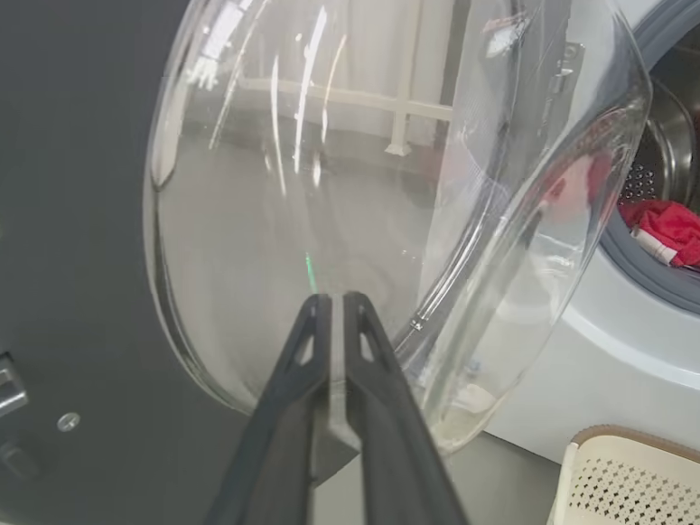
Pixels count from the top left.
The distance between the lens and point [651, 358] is 49.2 cm.
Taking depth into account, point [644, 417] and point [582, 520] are 16.8 cm apart.
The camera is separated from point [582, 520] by 56.5 cm.
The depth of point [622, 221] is 47.0 cm.
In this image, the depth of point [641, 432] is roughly 52.3 cm.
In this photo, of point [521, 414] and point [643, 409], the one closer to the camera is point [643, 409].
